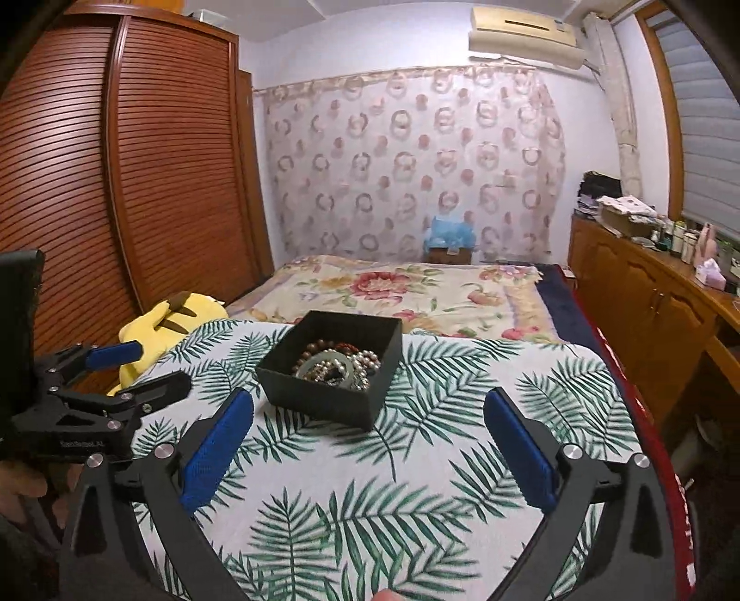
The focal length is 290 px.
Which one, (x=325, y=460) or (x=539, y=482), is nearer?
(x=539, y=482)

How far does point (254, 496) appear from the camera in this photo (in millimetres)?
200

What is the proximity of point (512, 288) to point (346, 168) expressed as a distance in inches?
58.97

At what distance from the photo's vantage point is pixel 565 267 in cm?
183.0

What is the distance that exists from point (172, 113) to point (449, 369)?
1254 millimetres

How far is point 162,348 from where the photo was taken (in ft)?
1.86

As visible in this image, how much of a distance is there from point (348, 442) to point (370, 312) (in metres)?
0.81

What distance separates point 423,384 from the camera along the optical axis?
314 mm

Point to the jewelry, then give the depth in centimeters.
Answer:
(336, 365), 31.7 centimeters

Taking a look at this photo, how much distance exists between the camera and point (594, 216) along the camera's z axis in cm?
140.6

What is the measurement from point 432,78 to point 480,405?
216.4 centimetres

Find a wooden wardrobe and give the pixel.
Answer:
(116, 185)

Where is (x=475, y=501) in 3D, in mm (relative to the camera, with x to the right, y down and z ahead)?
(87, 155, 183)

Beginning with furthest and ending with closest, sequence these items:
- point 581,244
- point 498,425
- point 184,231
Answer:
point 581,244 → point 184,231 → point 498,425

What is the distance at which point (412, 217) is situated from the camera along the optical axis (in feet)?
6.68

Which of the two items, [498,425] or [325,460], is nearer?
[498,425]

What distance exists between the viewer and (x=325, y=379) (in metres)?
0.32

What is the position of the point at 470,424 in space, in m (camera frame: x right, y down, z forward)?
(0.102, 0.113, 0.257)

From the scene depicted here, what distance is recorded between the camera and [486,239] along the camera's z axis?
1948mm
